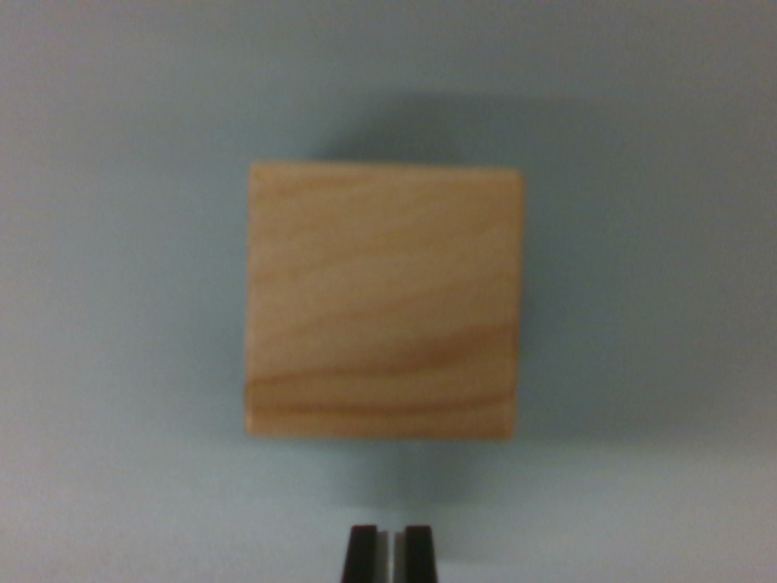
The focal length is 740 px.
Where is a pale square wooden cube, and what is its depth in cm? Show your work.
Location: (385, 301)
Endpoints: (381, 437), (387, 165)
Size in pixels = sqrt((387 - 381)**2 + (437 - 165)**2) = 272 px
Physical size ~ 4.5 cm
Depth = focal length * physical size / size in pixels = 740 * 4.5 / 272 = 12.2 cm
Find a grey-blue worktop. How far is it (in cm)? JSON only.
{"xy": [109, 304], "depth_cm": 15.7}
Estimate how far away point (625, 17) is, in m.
0.156
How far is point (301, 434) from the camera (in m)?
0.123
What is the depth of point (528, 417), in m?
0.164
